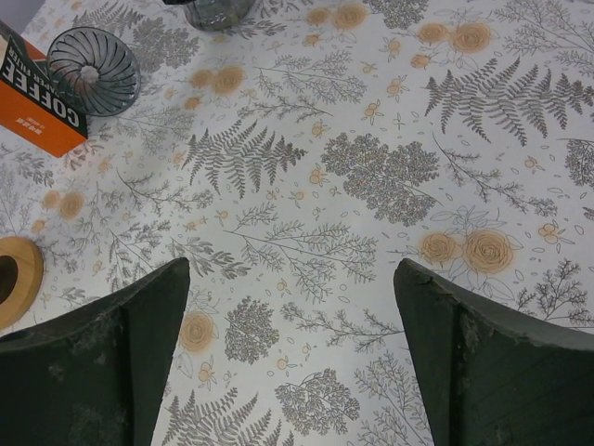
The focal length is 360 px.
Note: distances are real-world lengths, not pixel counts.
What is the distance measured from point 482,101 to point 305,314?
27.5cm

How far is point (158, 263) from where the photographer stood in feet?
1.345

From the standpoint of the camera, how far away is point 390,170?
367mm

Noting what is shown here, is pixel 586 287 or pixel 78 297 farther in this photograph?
pixel 78 297

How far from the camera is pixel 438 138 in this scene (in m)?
0.364

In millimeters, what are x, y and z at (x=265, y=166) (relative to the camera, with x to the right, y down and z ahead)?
(-33, -65, 411)

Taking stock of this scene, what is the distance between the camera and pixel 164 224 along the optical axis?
1.395 feet

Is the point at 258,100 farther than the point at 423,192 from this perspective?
Yes

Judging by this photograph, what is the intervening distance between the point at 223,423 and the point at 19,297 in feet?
0.994

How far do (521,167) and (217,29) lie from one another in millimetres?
419

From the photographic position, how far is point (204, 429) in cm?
33.6

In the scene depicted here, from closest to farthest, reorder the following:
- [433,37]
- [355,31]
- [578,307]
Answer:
[578,307]
[433,37]
[355,31]

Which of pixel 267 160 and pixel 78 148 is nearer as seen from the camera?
pixel 267 160

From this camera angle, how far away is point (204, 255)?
0.397 m

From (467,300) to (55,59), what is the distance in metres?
0.545

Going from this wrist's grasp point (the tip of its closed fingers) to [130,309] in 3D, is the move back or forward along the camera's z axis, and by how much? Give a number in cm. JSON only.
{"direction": "back", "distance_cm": 5.3}

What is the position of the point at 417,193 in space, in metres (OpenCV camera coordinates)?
(0.118, -0.030, 0.352)

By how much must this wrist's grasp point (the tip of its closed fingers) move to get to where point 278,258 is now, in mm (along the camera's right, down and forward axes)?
(-15, 17, 222)

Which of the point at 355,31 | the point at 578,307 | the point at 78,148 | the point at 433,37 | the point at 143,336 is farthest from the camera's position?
the point at 78,148

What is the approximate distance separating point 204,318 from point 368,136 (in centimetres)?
25.6

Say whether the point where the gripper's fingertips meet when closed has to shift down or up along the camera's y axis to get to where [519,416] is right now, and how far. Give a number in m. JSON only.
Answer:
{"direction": "down", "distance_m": 0.020}

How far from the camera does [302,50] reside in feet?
1.482

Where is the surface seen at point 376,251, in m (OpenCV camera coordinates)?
(0.077, 0.026, 0.345)

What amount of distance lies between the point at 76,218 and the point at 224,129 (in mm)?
226

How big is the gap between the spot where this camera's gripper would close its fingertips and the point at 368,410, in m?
0.217

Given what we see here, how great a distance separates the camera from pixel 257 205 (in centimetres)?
39.8

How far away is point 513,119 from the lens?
34.8 cm
